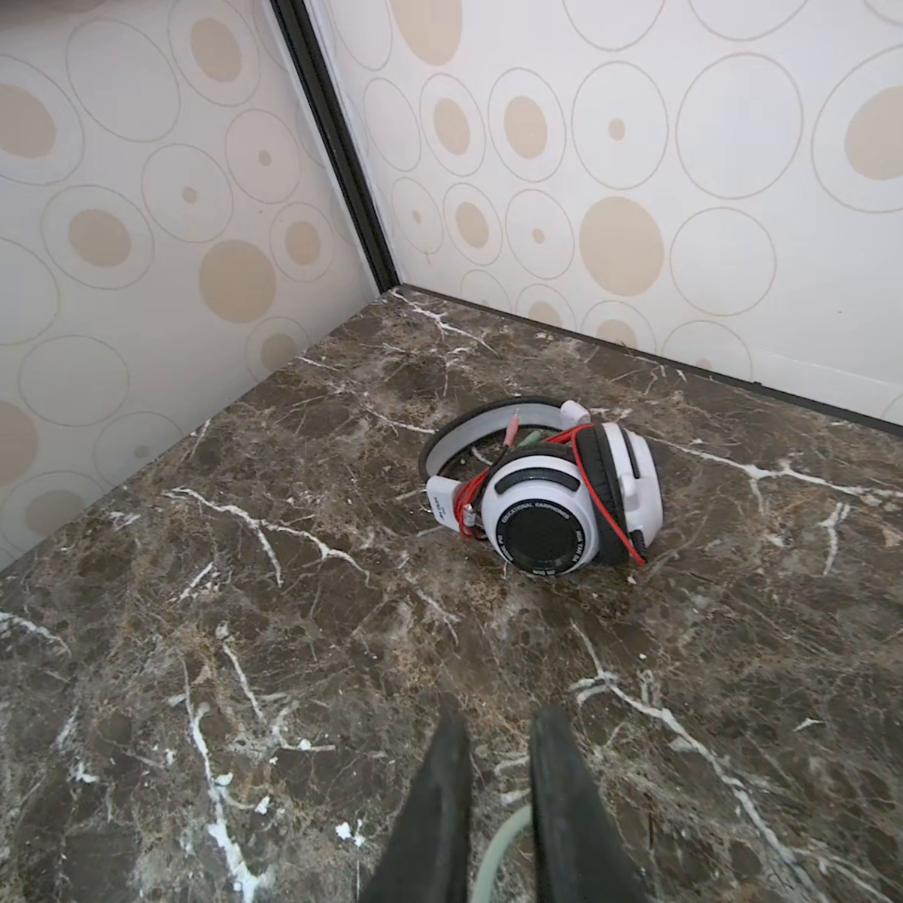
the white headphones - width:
0.18 metres
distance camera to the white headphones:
0.35 metres
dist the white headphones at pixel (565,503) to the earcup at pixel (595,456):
0.04 metres
